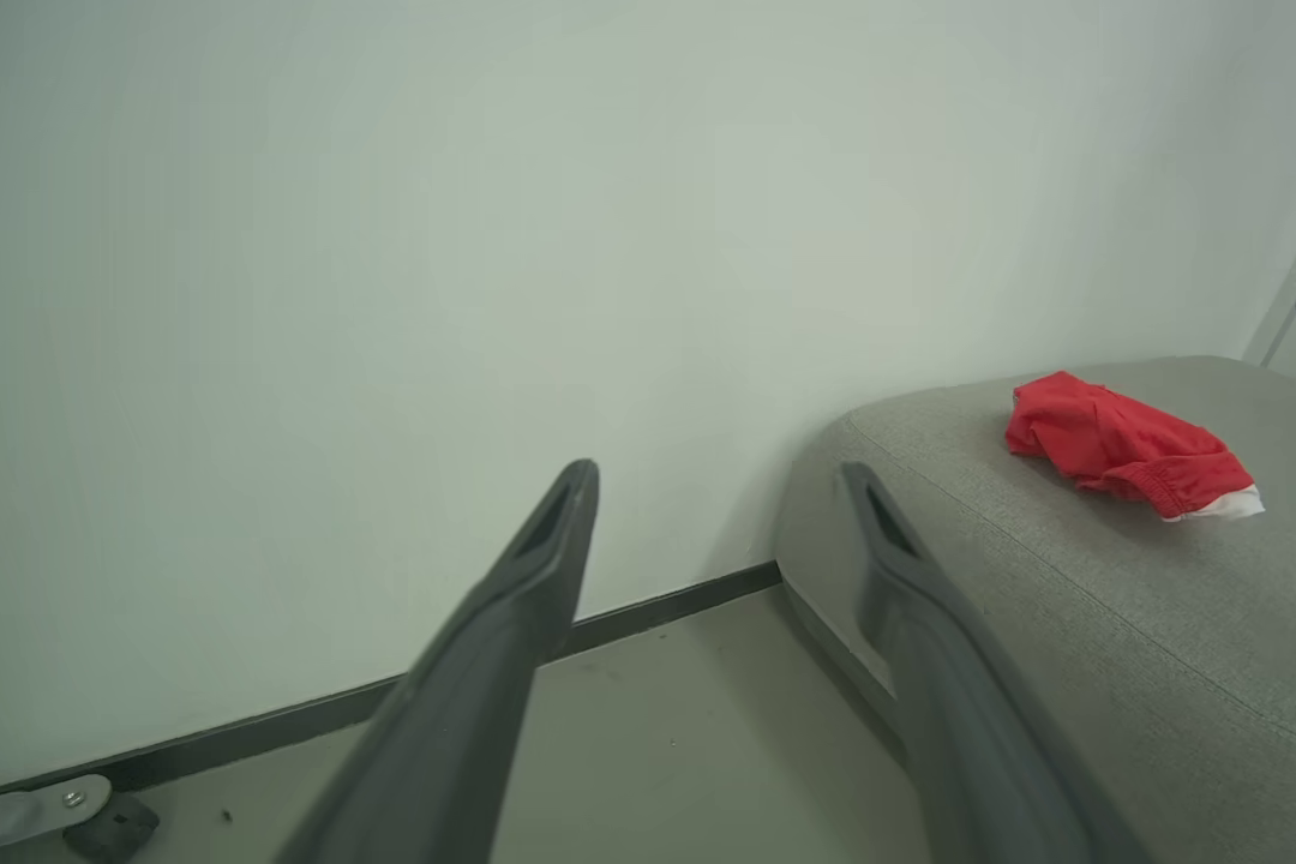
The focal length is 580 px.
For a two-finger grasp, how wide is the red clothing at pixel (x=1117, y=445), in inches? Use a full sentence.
Edge to edge, the red clothing at pixel (x=1117, y=445) spans 3 inches.

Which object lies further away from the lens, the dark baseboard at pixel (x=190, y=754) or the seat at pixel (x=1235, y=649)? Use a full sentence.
Measured from the camera, the farther of the dark baseboard at pixel (x=190, y=754) and the seat at pixel (x=1235, y=649) is the dark baseboard.

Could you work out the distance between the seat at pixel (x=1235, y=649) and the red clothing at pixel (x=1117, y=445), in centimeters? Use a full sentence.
The straight-line distance between the seat at pixel (x=1235, y=649) and the red clothing at pixel (x=1117, y=445) is 17 centimeters.

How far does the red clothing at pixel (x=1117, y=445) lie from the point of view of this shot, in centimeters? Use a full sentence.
Measured from the camera, the red clothing at pixel (x=1117, y=445) is 48 centimeters away.

